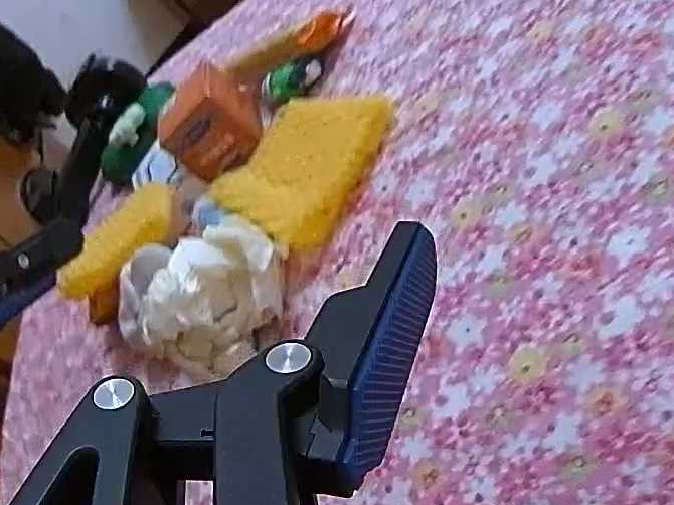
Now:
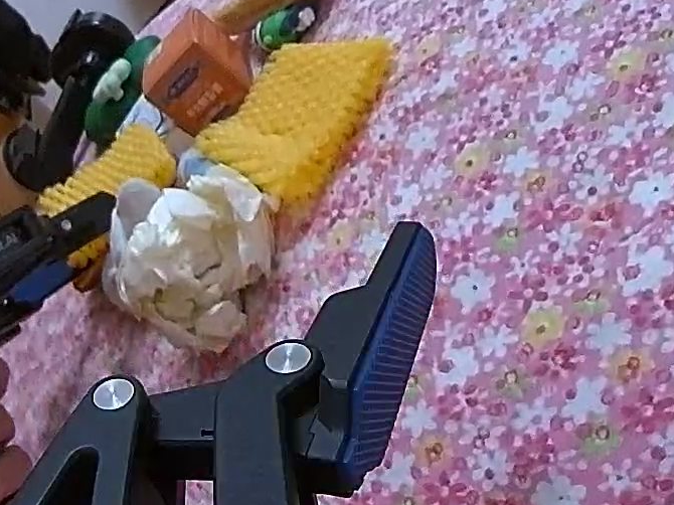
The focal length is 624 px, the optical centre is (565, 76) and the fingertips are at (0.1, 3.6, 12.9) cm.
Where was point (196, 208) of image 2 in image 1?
[213, 258]
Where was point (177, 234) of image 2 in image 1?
[196, 282]
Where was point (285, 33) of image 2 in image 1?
[292, 86]
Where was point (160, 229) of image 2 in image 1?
[180, 278]
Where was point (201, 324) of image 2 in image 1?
[219, 363]
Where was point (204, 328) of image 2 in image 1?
[222, 366]
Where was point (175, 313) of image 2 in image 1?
[195, 353]
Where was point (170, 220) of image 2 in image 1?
[189, 269]
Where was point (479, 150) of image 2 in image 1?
[472, 203]
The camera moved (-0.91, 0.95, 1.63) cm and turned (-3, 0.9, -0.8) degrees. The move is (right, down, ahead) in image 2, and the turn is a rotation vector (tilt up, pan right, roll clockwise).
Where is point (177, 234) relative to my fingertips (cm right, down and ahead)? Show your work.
Same point in image 1: (196, 282)
Lens distortion: too large to triangulate
Depth by eye ~ 18.0 cm
Right of the camera ~ -13.4 cm
Down from the camera ~ 5.5 cm
From the fingertips = (right, down, depth) - fingertips = (-13.4, 5.5, 18.0) - (0.1, 3.6, 12.9) = (-13.5, 1.9, 5.1) cm
Between the fingers? no
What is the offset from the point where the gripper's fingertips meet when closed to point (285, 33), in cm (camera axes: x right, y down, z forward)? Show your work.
Same point in image 1: (292, 86)
Lens distortion: too large to triangulate
Depth by eye ~ 30.9 cm
Right of the camera ~ -15.0 cm
Down from the camera ~ -2.3 cm
From the fingertips = (right, down, depth) - fingertips = (-15.0, -2.3, 30.9) - (0.1, 3.6, 12.9) = (-15.1, -5.9, 18.0) cm
Between the fingers? no
